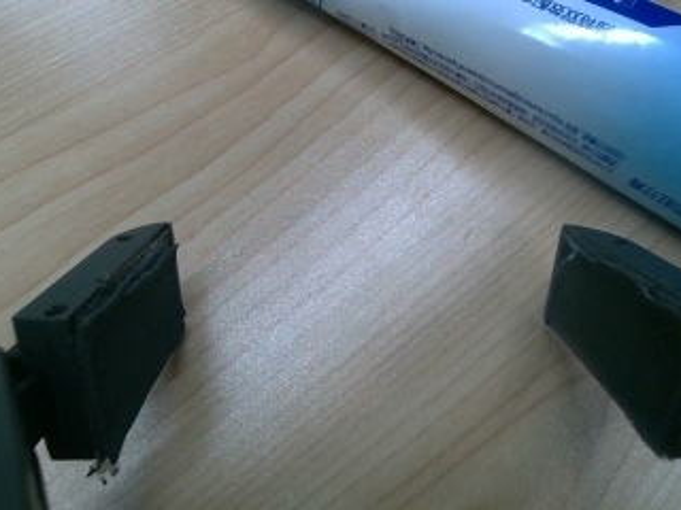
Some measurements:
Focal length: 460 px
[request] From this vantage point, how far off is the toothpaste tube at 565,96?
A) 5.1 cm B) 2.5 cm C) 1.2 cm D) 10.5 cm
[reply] D
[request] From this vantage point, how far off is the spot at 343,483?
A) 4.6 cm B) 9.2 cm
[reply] B
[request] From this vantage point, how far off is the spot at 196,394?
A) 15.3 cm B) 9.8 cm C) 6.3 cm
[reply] B
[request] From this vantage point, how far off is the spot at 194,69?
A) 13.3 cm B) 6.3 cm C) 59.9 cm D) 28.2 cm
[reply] A
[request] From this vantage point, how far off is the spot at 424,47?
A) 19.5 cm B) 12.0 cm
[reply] B
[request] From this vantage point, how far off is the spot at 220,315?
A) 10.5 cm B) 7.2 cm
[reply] A
